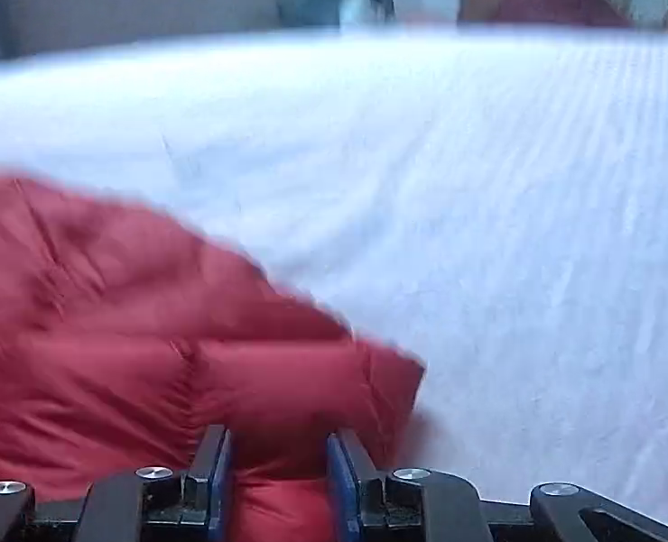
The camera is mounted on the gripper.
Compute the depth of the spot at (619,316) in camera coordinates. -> 22.8 cm
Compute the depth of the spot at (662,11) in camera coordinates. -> 101.9 cm
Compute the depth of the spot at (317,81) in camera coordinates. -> 34.4 cm
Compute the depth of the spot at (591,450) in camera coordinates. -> 18.8 cm
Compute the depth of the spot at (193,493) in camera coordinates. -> 9.9 cm
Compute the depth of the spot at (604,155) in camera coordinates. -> 30.4 cm
